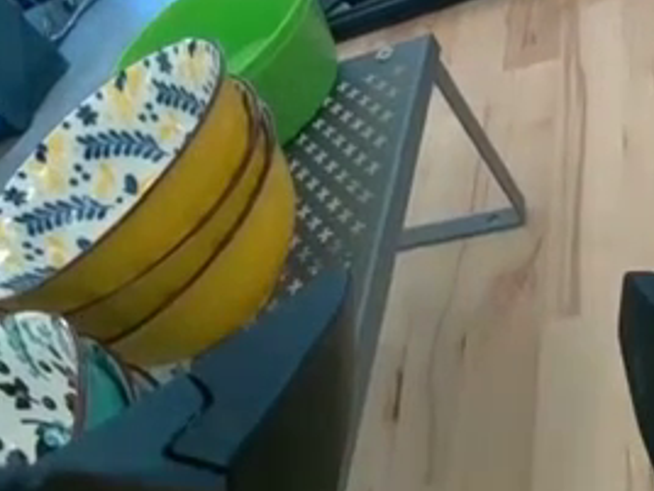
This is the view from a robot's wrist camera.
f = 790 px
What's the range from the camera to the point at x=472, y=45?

59.1 centimetres

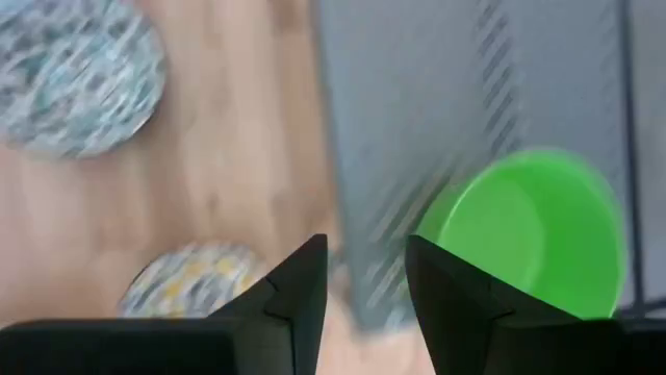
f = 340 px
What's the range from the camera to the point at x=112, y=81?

27.2 centimetres

